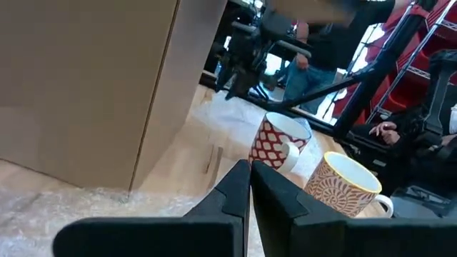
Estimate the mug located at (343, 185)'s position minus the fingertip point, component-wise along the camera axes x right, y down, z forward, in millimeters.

[134, 50, 183]

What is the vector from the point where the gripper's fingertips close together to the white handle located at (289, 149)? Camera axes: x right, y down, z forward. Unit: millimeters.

[78, 9, 234]

